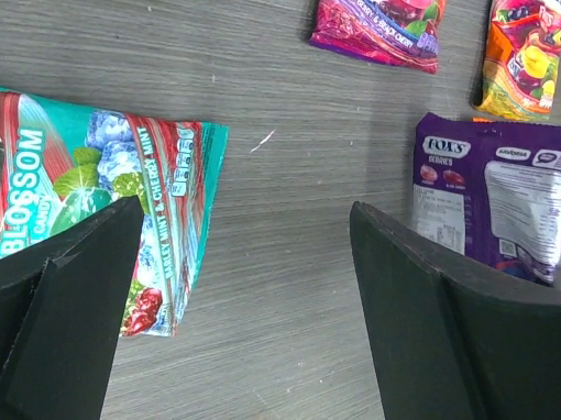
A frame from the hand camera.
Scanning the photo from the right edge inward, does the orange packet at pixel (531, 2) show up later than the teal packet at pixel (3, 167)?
no
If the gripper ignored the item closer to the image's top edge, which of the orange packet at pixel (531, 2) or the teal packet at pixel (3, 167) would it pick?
the teal packet
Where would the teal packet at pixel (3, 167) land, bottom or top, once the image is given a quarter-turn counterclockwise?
bottom
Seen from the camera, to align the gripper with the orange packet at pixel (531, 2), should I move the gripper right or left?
right
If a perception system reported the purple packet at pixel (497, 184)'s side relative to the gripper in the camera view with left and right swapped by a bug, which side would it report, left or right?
left
